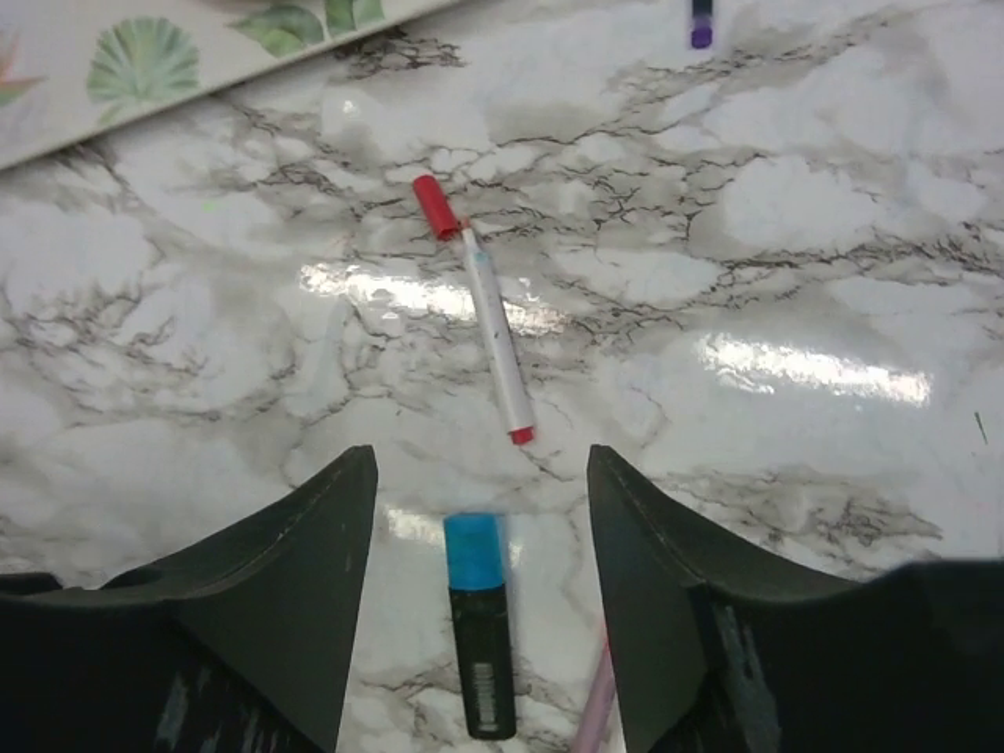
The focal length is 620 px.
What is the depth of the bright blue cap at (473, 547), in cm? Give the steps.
True span ≈ 3.5 cm
Endpoints: (470, 512), (477, 591)
Span in pixels = √((477 - 470)² + (591 - 512)²) = 79 px
Distance from the camera = focal length · true span / span in pixels = 620 · 3.5 / 79 = 27.5 cm
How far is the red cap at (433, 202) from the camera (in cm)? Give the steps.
True span ≈ 3.3 cm
Endpoints: (420, 176), (450, 235)
Span in pixels = √((450 - 420)² + (235 - 176)²) = 66 px
Distance from the camera = focal length · true span / span in pixels = 620 · 3.3 / 66 = 31.0 cm
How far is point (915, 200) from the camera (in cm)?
26.4
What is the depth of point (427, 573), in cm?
30.5
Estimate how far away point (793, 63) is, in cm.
27.5
